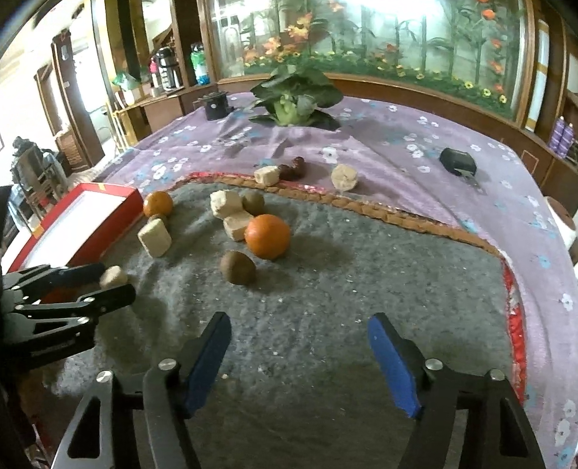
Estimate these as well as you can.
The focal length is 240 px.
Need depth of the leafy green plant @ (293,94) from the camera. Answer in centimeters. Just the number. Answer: 33.9
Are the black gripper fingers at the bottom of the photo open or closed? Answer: Open
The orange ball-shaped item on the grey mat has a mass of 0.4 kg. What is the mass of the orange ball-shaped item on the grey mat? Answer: 0.4 kg
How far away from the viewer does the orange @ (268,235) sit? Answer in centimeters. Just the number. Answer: 16.7
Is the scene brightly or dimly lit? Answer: Brightly lit
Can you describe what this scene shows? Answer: Small round and blocky items, some orange, some brown and some pale, sit on a dark grey mat on a table with a patterned cloth. Black gripper fingers reach in from the bottom, and another black mechanical part is at the left near a red-edged white tray. A leafy green plant and a wide window with flowers are at the back.
